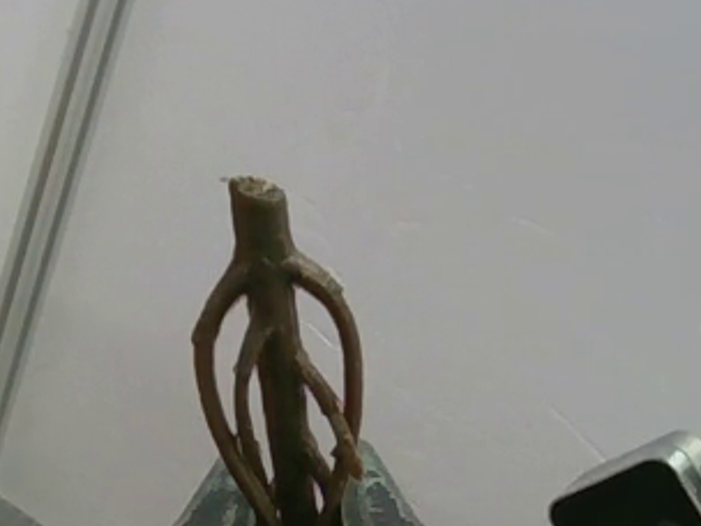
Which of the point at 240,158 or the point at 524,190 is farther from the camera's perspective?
the point at 240,158

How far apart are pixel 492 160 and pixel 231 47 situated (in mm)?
225

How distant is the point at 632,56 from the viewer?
62.4cm

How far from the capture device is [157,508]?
0.791m

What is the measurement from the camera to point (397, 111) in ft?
2.287

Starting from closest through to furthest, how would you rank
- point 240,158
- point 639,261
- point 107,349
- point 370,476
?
point 370,476 → point 639,261 → point 240,158 → point 107,349

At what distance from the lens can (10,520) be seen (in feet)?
2.574

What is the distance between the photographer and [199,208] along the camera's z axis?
772mm

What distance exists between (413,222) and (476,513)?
0.202m

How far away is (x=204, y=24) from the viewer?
77.0 centimetres

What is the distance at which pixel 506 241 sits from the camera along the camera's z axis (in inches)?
26.01

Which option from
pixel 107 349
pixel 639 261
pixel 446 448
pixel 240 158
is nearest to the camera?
pixel 639 261

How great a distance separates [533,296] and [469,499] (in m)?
0.145

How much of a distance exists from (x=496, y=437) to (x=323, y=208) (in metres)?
0.203

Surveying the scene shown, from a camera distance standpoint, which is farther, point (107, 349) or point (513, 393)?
point (107, 349)

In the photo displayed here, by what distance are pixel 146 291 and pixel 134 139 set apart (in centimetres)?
12.2

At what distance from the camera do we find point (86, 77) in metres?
0.806

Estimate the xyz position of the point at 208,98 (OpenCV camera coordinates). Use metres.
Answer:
(-0.108, -0.124, 0.767)

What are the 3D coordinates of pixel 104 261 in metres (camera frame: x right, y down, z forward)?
(-0.202, 0.000, 0.814)

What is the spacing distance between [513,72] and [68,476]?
19.46 inches

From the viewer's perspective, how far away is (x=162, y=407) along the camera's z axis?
78.8 cm

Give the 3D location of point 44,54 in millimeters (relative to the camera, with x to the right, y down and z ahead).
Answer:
(-241, -163, 790)

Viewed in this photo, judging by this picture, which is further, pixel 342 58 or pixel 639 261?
pixel 342 58
